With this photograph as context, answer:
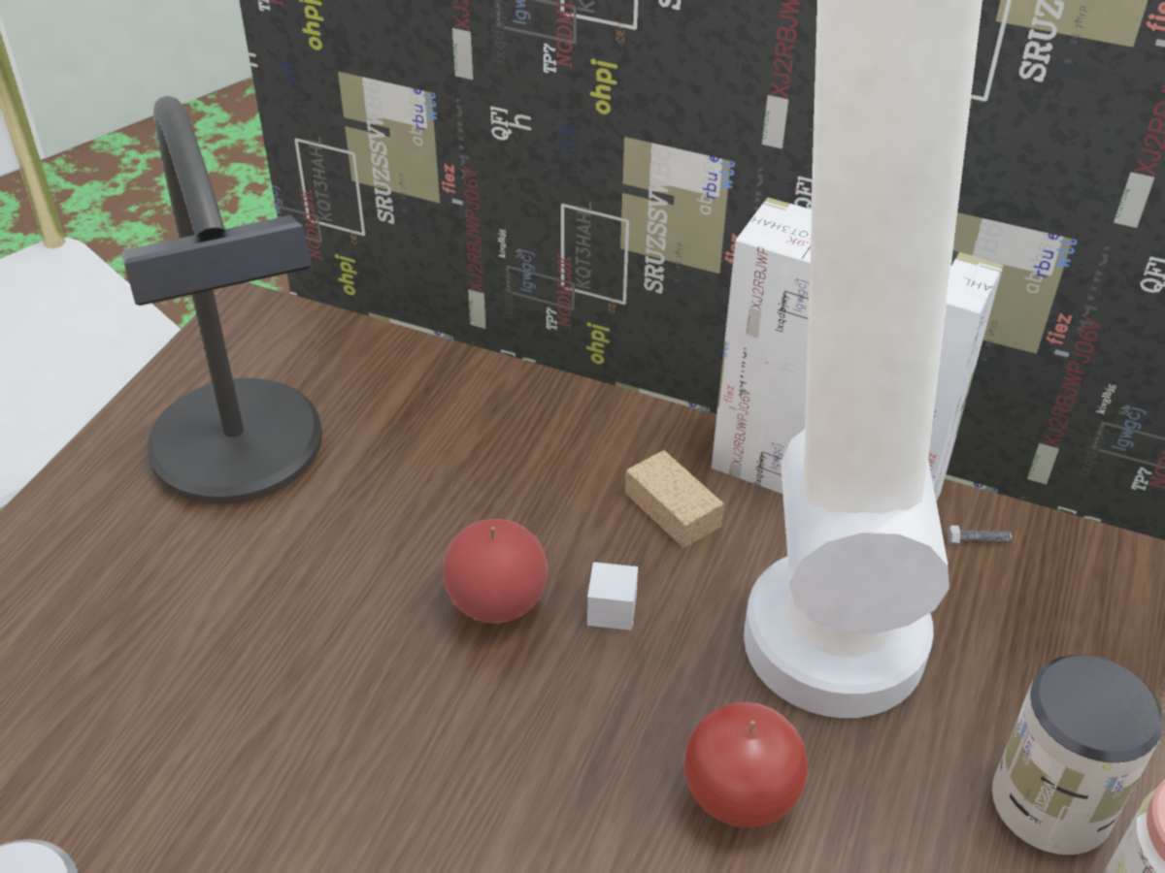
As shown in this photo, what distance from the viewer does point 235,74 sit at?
3028 millimetres

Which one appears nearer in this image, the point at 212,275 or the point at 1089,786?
the point at 212,275

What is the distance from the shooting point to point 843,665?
88.7cm

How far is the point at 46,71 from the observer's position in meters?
2.714

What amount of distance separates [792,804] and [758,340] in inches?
12.72

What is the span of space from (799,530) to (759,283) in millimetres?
193

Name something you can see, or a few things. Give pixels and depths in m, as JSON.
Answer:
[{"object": "box", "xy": [674, 499], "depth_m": 1.006}, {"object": "cube", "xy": [612, 596], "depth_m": 0.932}]

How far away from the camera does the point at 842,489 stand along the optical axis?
2.594 feet

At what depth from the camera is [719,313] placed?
1167 mm

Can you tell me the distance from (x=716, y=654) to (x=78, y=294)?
1.144 meters

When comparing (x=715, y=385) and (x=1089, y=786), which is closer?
(x=1089, y=786)

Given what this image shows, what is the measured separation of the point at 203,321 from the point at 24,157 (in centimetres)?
90.1

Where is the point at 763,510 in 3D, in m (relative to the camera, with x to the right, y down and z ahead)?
(0.138, 0.056, 1.034)

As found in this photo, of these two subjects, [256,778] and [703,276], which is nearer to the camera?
[256,778]

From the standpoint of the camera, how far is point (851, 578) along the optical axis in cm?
81.5

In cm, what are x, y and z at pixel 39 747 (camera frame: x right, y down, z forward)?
(-35.0, 20.1, 87.7)

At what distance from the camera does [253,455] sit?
104.6 cm

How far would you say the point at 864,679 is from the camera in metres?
0.879
